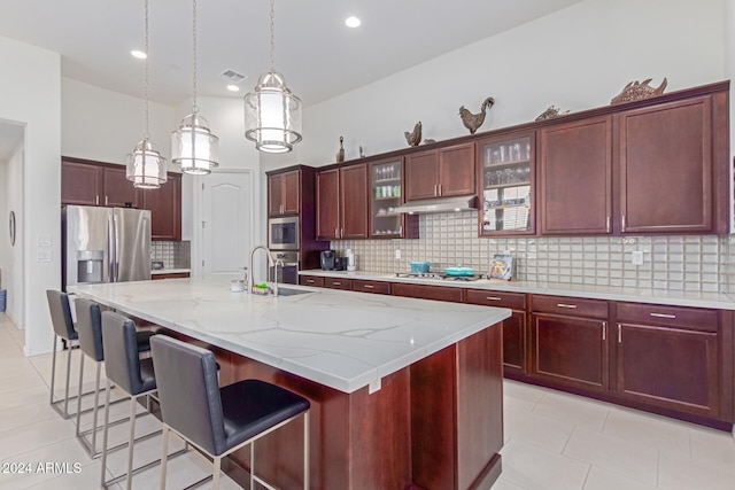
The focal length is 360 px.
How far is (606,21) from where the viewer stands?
3.25 m

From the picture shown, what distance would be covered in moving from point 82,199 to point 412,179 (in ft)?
14.2

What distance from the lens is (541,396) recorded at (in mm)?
2996

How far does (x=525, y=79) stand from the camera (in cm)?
374

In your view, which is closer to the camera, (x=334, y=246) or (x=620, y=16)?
(x=620, y=16)

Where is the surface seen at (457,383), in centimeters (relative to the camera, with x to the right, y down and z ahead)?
(39, 60, 158)

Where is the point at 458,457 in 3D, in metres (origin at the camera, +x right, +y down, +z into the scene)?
(0.40, 0.93, 1.59)

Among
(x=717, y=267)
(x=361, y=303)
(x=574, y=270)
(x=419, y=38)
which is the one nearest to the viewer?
(x=361, y=303)

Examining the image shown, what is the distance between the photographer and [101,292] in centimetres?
286

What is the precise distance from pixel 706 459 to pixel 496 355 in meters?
1.42

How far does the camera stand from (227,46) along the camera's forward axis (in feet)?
13.8

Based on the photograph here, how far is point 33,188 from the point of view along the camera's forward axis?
13.7ft

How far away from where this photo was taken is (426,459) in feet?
5.42

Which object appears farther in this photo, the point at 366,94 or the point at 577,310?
the point at 366,94

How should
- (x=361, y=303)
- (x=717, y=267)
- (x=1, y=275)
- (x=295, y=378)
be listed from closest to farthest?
1. (x=295, y=378)
2. (x=361, y=303)
3. (x=717, y=267)
4. (x=1, y=275)

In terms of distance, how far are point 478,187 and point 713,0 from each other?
2201mm

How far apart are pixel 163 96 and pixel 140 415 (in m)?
4.89

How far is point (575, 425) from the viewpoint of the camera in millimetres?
2516

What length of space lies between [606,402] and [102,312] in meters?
3.49

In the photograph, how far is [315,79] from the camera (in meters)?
5.05

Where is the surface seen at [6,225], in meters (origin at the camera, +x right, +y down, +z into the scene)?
(-6.85, -0.37, 6.89)

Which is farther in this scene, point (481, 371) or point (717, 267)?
point (717, 267)

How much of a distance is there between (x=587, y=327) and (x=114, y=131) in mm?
6568
